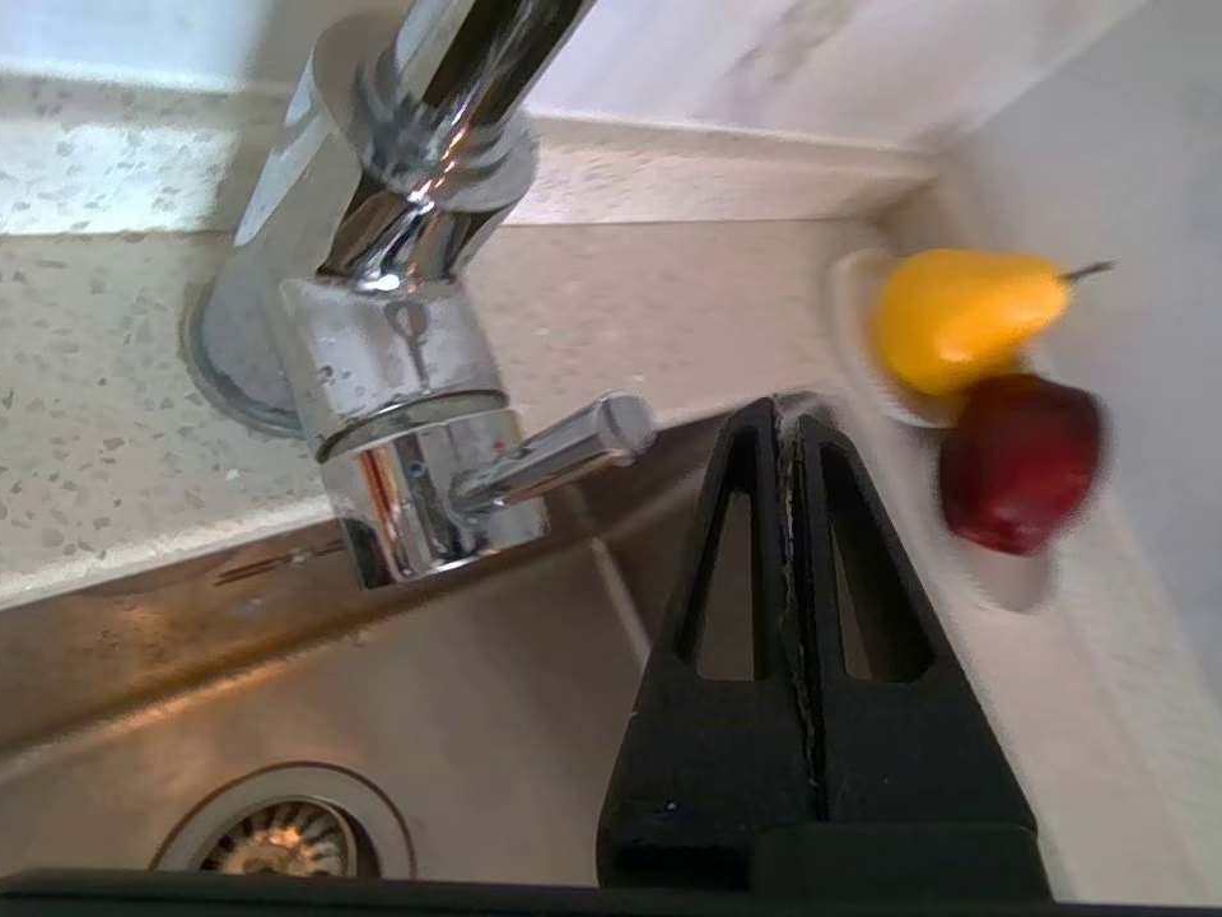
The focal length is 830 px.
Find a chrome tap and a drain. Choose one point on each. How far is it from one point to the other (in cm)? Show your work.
Chrome tap: at (334, 339), depth ≈ 17.7 cm
Drain: at (301, 819), depth ≈ 40.4 cm
Offset across the image ≈ 23.2 cm
Depth offset = 40.4 − 17.7 = 22.7 cm
Total distance = √(offset across the image² + depth offset²) = √(23.2² + 22.7²) = 32.5 cm
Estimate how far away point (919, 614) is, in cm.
9.4
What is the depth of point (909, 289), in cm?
43.5
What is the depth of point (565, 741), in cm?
50.5
